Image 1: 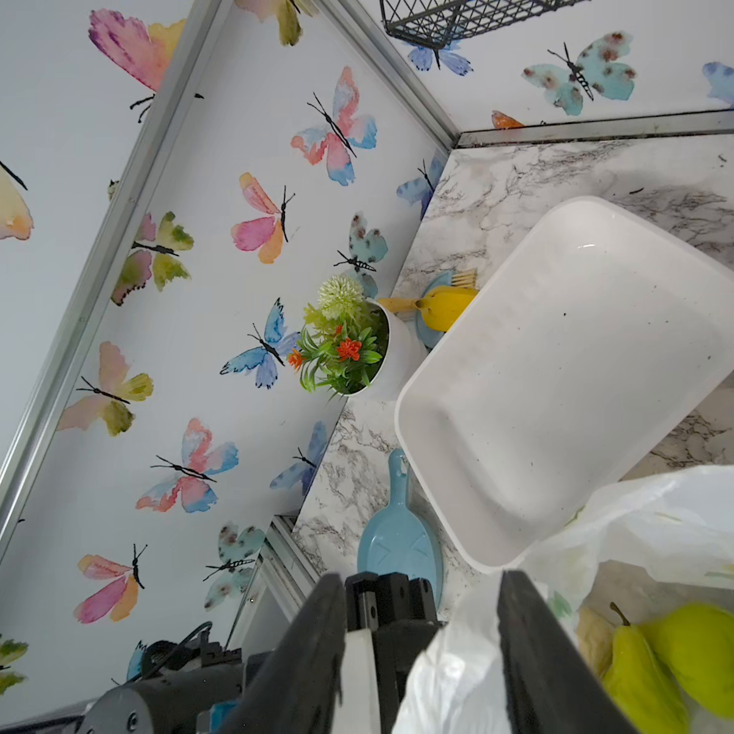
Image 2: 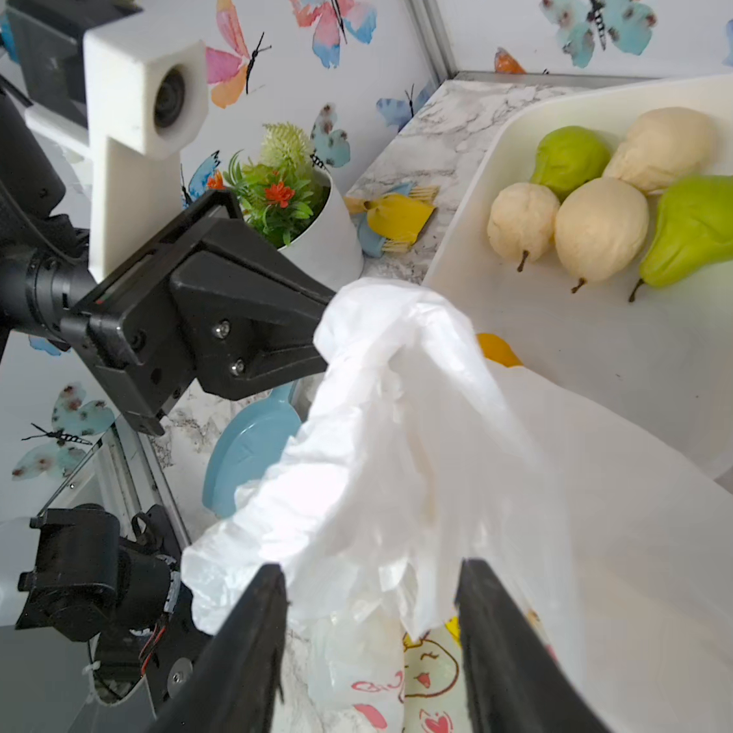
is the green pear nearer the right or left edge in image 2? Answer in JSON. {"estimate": "right"}
